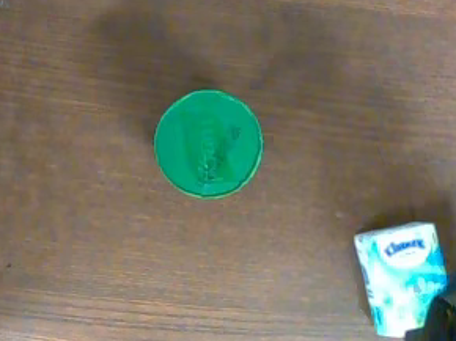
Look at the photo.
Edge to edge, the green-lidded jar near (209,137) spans 65 millimetres.
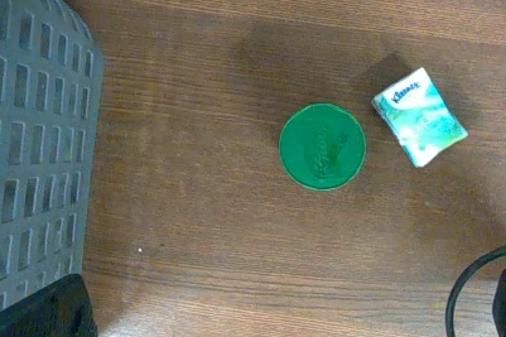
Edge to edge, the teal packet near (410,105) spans 50 millimetres.
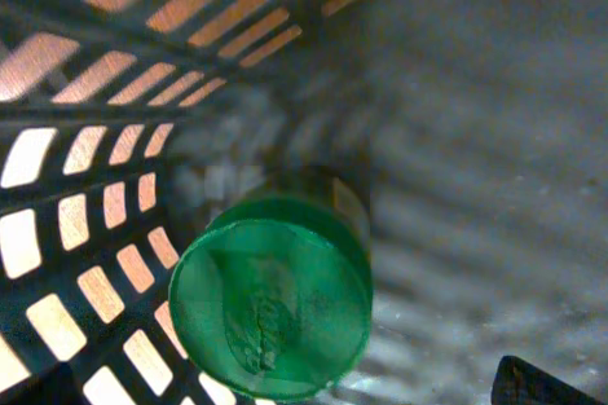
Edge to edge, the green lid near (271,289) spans 68 millimetres.
